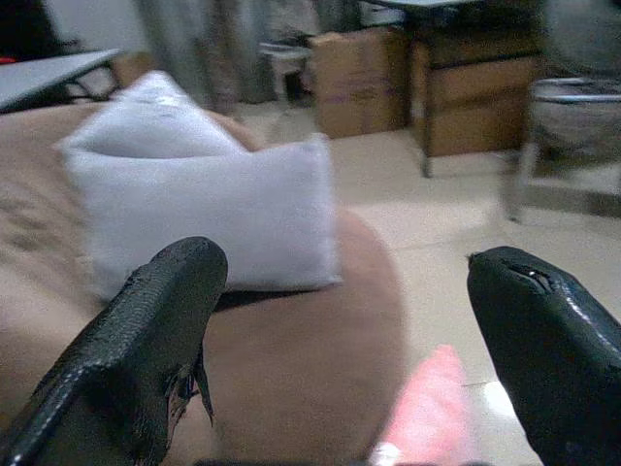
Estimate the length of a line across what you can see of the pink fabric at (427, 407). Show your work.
True size ≈ 10.6 cm
Opposite edges: (393, 412), (466, 403)
Size in the image = sqrt((466 - 393)^2 + (412 - 403)^2) = 74 px
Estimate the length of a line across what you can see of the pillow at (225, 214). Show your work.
True size ≈ 37.2 cm
Opposite edges: (89, 221), (333, 210)
Size in the image = sqrt((333 - 89)^2 + (221 - 210)^2) = 244 px
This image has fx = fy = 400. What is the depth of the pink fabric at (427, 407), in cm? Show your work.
Depth = focal length * true size / size in the image = 400 * 10.6 / 74 = 57.3 cm
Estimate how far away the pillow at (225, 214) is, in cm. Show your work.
Depth = focal length * true size / size in the image = 400 * 37.2 / 244 = 61.0 cm
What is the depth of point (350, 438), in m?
0.502
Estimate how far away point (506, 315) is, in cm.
8.3
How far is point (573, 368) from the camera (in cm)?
6.5
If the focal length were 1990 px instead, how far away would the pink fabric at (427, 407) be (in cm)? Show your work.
Depth = focal length * true size / size in the image = 1990 * 10.6 / 74 = 285.1 cm
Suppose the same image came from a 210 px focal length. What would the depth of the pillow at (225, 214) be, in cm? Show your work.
Depth = focal length * true size / size in the image = 210 * 37.2 / 244 = 32.0 cm
